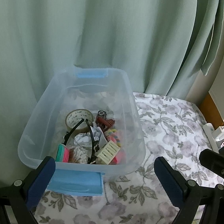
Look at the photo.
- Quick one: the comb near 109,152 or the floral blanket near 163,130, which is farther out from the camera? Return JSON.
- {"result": "floral blanket"}
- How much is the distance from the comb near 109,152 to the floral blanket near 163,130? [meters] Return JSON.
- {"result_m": 0.245}
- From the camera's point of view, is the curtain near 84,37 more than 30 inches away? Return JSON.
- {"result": false}
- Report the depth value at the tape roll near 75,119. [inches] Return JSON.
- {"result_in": 14.3}
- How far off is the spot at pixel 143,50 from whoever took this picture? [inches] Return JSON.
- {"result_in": 15.7}
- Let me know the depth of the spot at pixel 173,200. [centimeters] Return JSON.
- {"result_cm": 6.2}
